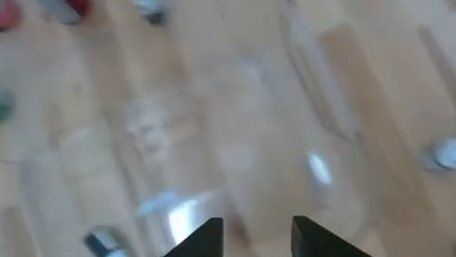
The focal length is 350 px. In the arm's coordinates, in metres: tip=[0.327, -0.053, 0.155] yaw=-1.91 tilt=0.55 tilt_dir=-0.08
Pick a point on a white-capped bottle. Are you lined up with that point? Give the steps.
White-capped bottle: at (454, 154)
Spot straight below the gripper: (276, 236)
Error right in the image: about 0.116 m
Error up in the image: about 0.052 m
Image right, in the arm's axes = (cos(yaw), sin(yaw)) = (cos(-1.91), sin(-1.91)) = (-0.333, -0.943)
Image up, in the arm's axes = (-sin(yaw), cos(yaw)) = (0.943, -0.333)
Move = error right * image right + error up * image up = 0.116 * (-0.333, -0.943) + 0.052 * (0.943, -0.333) = (0.010, -0.127) m
Goal = tip + move = (0.327, -0.053) + (0.010, -0.127) = (0.337, -0.180) m
Distance to move = sqrt(0.010^2 + (-0.127)^2) = 0.127 m
Lined up (within 0.02 m)? 0.127 >= 0.02, so no
